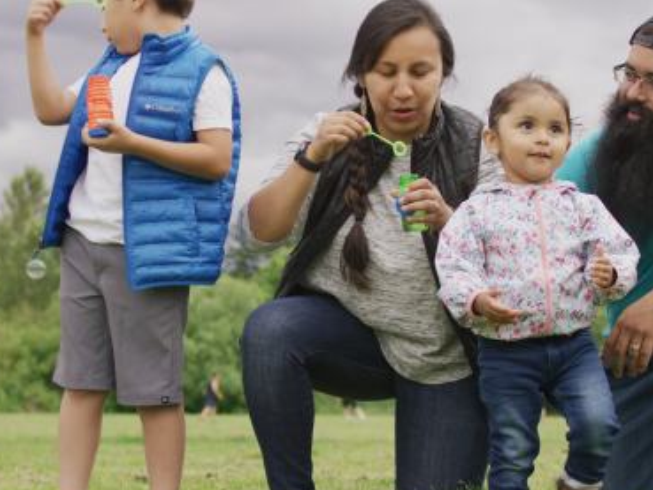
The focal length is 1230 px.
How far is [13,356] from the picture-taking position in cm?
5711

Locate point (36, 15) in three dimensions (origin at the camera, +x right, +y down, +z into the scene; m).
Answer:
(-1.04, -0.82, 4.43)

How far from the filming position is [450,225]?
3891 millimetres

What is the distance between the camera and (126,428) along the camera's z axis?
19.5 m

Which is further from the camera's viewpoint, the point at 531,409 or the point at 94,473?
the point at 94,473

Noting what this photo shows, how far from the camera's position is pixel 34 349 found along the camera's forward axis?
56436mm

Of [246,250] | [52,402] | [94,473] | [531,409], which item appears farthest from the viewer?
[52,402]

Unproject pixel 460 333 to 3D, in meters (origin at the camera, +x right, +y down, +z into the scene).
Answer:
(0.48, 0.31, 4.36)

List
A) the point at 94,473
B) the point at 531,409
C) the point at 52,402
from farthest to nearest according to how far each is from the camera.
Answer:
the point at 52,402 > the point at 94,473 > the point at 531,409

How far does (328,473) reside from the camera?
7777 mm

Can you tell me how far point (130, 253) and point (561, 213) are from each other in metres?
1.43

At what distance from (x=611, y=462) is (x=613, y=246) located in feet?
3.85

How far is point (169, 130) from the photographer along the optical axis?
14.1 ft

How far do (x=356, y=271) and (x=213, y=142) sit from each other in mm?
675

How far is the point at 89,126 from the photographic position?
4.06m

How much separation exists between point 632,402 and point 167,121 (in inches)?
78.8

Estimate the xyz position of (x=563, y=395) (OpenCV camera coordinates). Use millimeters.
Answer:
(731, 464, 3770)

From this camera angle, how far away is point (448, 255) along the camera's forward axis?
12.6 feet

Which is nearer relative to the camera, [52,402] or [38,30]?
[38,30]

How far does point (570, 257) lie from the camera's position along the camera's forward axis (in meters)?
3.83

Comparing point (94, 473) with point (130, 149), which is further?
point (94, 473)

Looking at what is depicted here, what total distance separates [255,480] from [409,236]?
10.0 ft

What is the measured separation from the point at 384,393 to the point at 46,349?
174 feet
